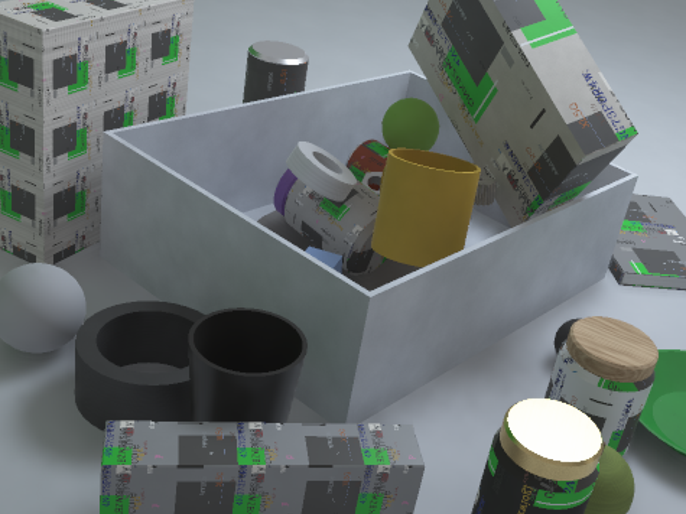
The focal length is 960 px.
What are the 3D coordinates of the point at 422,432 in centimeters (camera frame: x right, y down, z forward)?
(6.0, 13.4, 72.4)

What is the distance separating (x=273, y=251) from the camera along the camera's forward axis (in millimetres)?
710

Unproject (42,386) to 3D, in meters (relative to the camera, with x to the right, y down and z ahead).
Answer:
(-0.215, 0.093, 0.712)

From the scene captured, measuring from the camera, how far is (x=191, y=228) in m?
0.77

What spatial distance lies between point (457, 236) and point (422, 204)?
0.04m

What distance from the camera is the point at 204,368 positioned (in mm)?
576

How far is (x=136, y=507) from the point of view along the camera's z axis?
0.54 metres

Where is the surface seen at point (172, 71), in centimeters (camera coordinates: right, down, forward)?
(-15.4, -16.9, 89.8)

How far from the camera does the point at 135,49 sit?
0.84 metres

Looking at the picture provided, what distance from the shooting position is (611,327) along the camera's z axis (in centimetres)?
71.6

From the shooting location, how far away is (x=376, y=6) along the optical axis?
1.75 metres

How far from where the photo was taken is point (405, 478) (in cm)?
56.0

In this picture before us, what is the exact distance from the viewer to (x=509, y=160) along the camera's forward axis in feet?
2.86
